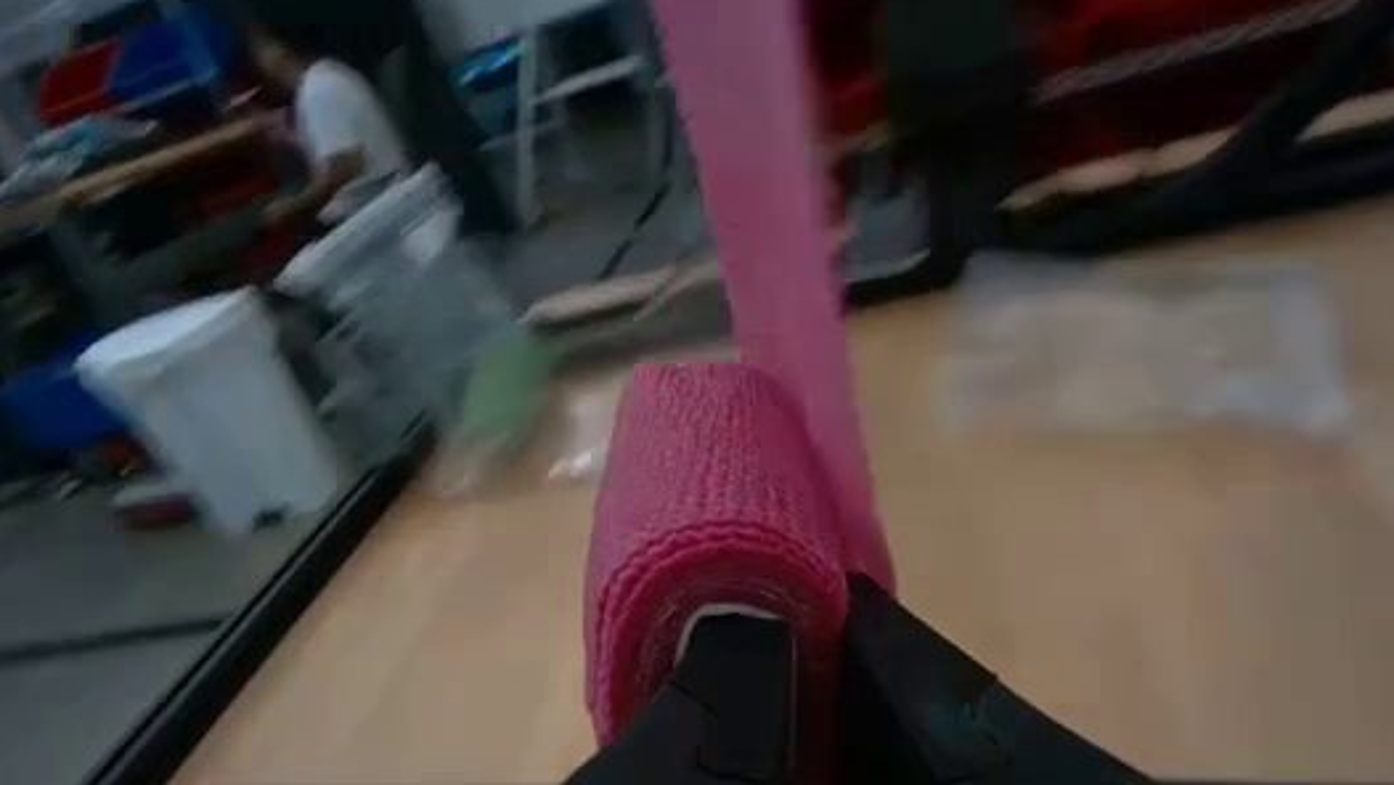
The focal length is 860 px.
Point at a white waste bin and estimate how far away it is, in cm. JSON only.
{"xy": [192, 375], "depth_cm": 216.3}
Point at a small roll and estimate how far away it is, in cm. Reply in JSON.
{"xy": [714, 515], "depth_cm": 9.3}
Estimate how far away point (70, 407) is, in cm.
254.6
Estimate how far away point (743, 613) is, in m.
0.090
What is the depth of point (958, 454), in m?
0.385
